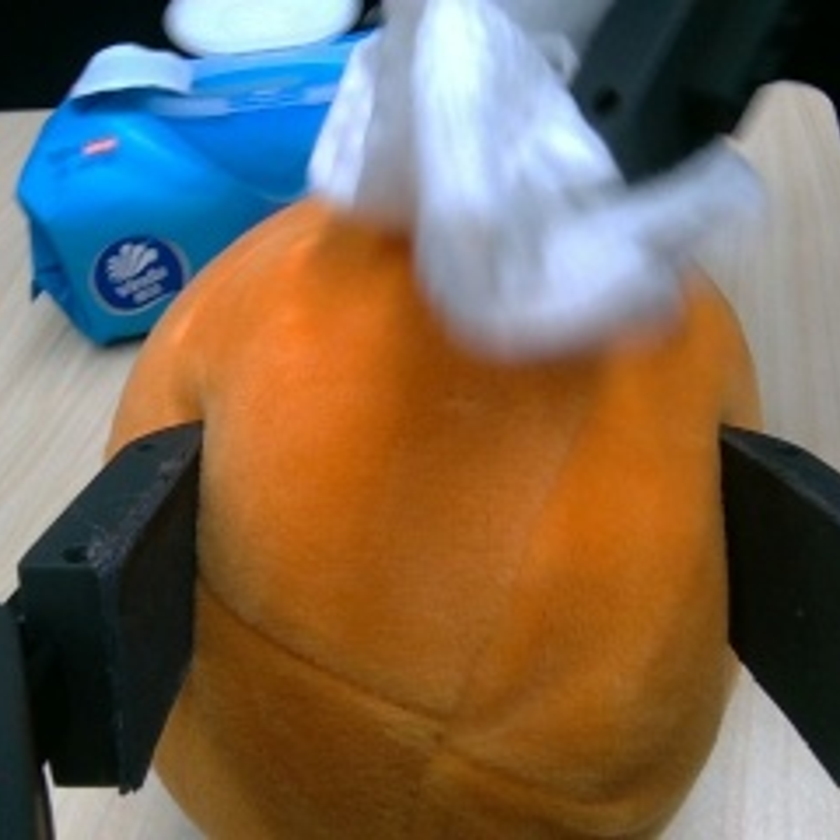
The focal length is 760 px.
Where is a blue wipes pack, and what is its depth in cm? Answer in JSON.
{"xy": [169, 155], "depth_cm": 26.6}
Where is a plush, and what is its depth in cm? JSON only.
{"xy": [463, 673], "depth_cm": 7.3}
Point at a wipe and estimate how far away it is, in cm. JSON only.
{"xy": [463, 155], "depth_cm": 5.9}
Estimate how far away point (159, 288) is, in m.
0.284
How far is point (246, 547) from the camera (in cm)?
7.8
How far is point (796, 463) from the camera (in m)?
0.082
